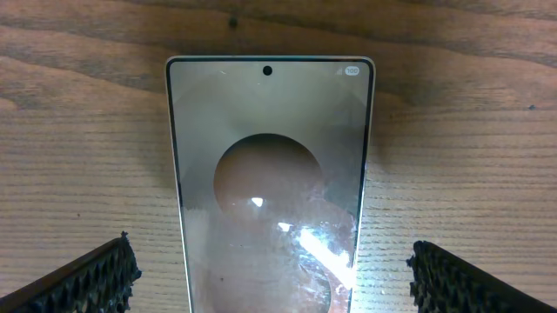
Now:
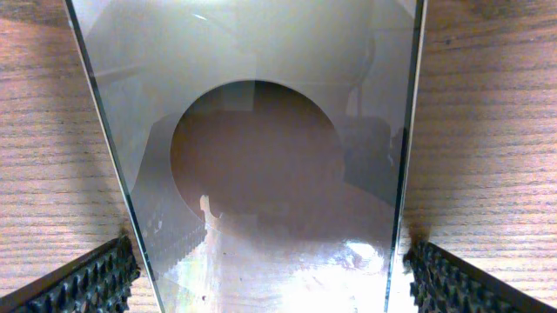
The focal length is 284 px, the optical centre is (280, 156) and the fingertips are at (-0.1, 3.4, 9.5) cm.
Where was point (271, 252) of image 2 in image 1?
[273, 246]
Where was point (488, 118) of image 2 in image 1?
[418, 165]
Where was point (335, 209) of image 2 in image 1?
[318, 218]
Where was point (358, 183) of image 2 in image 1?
[333, 200]
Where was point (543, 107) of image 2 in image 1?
[451, 159]
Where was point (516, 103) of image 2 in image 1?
[434, 156]
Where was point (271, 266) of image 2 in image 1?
[272, 256]
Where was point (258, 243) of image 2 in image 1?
[264, 239]
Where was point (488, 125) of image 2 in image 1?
[418, 169]
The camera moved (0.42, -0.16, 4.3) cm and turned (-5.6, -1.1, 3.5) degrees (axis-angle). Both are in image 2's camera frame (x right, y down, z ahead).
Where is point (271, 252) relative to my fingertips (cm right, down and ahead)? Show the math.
Match in image 1: (273, 246)
Lens distortion: small
With the camera's turn undone = (273, 246) rotated by (5.6, 1.1, -3.5) degrees = (283, 216)
Parallax in y = 216 - 252 = -36 px
Pixels from centre = 216 - 156 = 60 px
Depth = (focal length × move down - pixels from centre × move ahead) / parallax = (284 × (-0.16) - 60 × 4.3) / (-36) = (-45.44 - 258) / (-36) = -303.44 / (-36) = 8.4 cm
Right of the camera = (x - centre x) × depth / focal length = (271 - 280) × 8.4 / 284 = -0.3 cm
Down from the camera = (y - centre y) × depth / focal length = (252 - 156) × 8.4 / 284 = 2.8 cm
Offset = (right, down, depth) - fingertips = (-0.3, 2.8, 8.4) - (-0.1, 3.4, 9.5) = (-0.2, -0.6, -1.1) cm
Between the fingers? yes
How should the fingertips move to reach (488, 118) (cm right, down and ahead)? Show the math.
Match in image 1: (418, 165)
Lens distortion: small
With the camera's turn undone = (418, 165) rotated by (5.6, 1.1, -3.5) degrees = (425, 128)
Parallax in x = 425 - 488 = -63 px
Pixels from centre = 425 - 280 = 145 px
Depth = (focal length × move right - pixels from centre × move ahead) / parallax = (284 × 0.42 - 145 × 4.3) / (-63) = (119.28 - 623.5) / (-63) = -504.22 / (-63) = 8.0 cm
Right of the camera = (x - centre x) × depth / focal length = (488 - 280) × 8.0 / 284 = 5.9 cm
Down from the camera = (y - centre y) × depth / focal length = (118 - 156) × 8.0 / 284 = -1.1 cm
Offset = (right, down, depth) - fingertips = (5.9, -1.1, 8.0) - (-0.1, 3.4, 9.5) = (6.0, -4.5, -1.5) cm
Between the fingers? no
